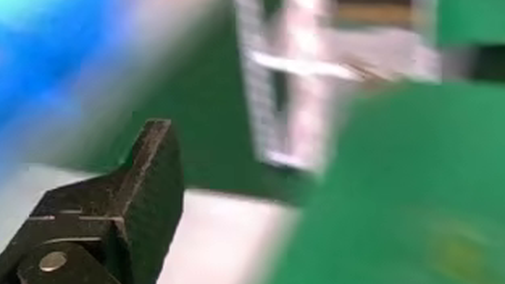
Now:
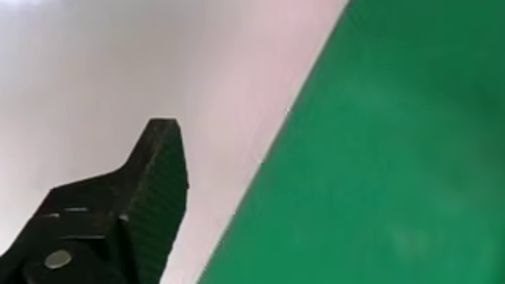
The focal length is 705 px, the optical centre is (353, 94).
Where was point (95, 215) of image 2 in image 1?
on the gripper
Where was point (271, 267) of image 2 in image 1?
out of view
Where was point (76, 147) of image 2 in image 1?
out of view
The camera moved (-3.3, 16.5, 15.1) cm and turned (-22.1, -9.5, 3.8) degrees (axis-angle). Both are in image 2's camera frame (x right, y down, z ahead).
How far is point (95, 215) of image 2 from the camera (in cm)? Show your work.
Match in image 1: it moves with the camera, so can't triangulate
Estimated depth ≈ 11.9 cm
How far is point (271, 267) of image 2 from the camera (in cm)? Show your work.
Match in image 1: out of view, so can't triangulate
Estimated depth ≈ 25.9 cm
